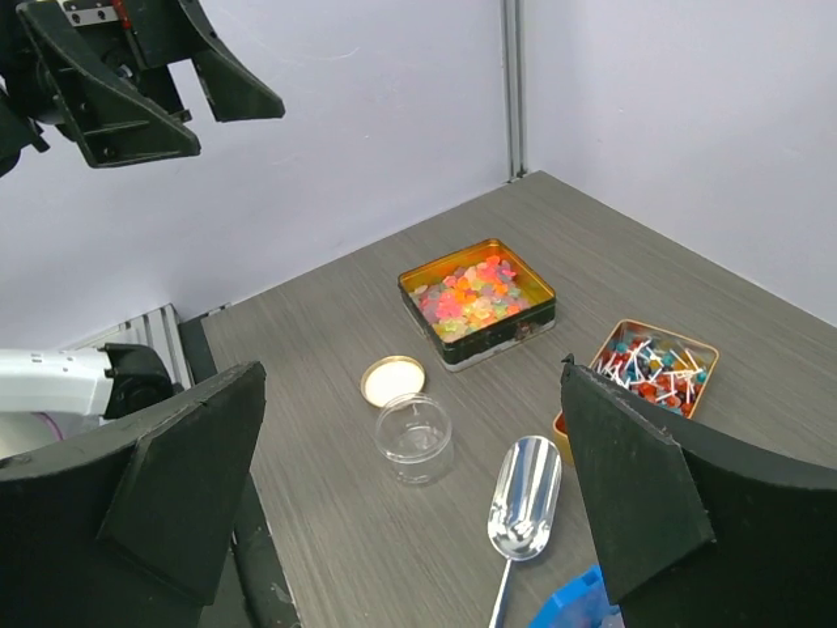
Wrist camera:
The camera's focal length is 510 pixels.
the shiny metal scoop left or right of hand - right
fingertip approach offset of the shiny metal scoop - 96mm
